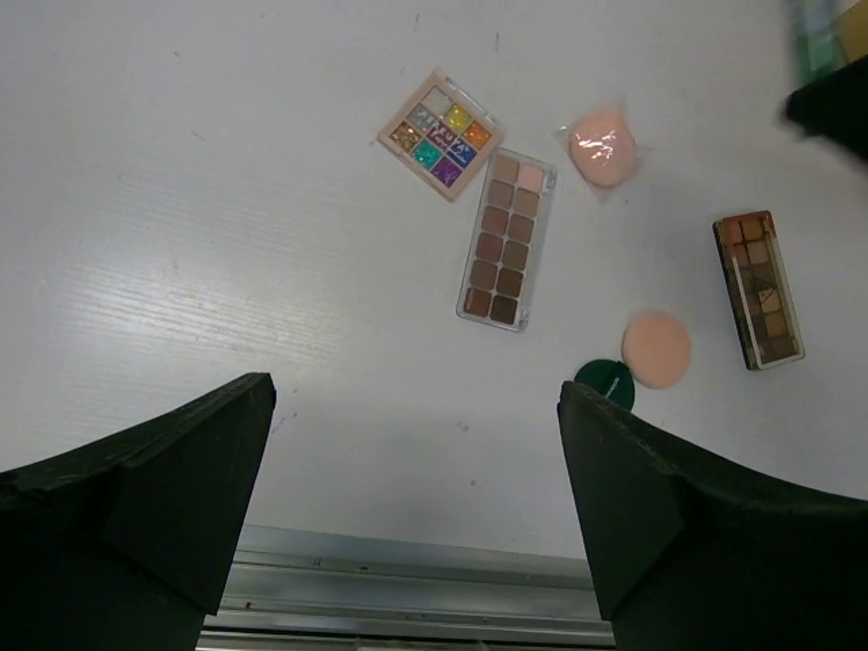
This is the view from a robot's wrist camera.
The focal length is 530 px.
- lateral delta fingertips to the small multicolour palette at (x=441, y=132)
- 0.009 m to the right
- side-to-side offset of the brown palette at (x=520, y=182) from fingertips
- 0.068 m to the right
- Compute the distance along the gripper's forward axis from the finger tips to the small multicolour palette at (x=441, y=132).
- around 0.276 m
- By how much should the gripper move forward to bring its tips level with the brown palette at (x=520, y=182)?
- around 0.259 m
